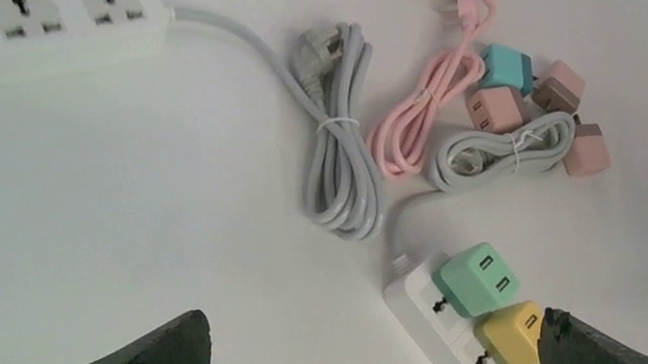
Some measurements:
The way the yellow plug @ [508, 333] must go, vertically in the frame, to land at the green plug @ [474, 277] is up.
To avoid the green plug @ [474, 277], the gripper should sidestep left.
